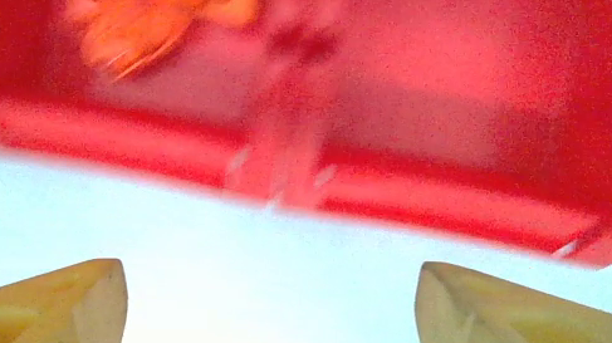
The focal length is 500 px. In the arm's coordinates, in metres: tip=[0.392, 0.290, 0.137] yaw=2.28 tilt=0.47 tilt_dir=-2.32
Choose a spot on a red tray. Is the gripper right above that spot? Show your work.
Red tray: at (459, 76)
Going straight down, the gripper lands at: (283, 203)
Error right in the picture ≈ 0.072 m
Error up in the picture ≈ 0.047 m
Picture right, in the arm's axes = (cos(yaw), sin(yaw)) = (cos(2.28), sin(2.28)) = (-0.651, 0.759)
Picture up, in the arm's axes = (-sin(yaw), cos(yaw)) = (-0.759, -0.651)
Move = error right * picture right + error up * picture up = 0.072 * (-0.651, 0.759) + 0.047 * (-0.759, -0.651) = (-0.083, 0.024) m
Goal = tip + move = (0.392, 0.290) + (-0.083, 0.024) = (0.309, 0.314) m
Length of the move = sqrt((-0.083)^2 + 0.024^2) = 0.086 m
Lined up (within 0.02 m)? 0.086 >= 0.02, so no
